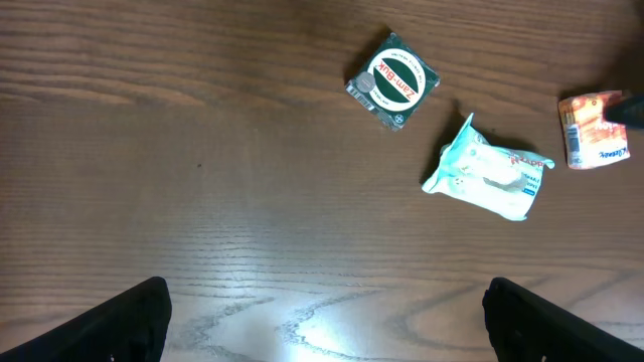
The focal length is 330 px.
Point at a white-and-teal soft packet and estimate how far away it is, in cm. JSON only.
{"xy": [488, 175], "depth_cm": 30.7}
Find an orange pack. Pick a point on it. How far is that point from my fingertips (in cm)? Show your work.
Where the fingertips would meet: at (321, 297), depth ≈ 9.5 cm
Orange pack: at (596, 136), depth ≈ 33.5 cm
Ahead = object depth - fingertip depth = 33.5 - 9.5 = 24.0 cm
Right of the fingertips ≈ 28.2 cm
Down from the fingertips ≈ -8.1 cm
Total distance = √(ahead² + right² + down²) = √(24.0² + 28.2² + (-8.1)²) = 37.9 cm
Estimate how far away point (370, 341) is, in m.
0.334
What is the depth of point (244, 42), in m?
0.299
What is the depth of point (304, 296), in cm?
32.1
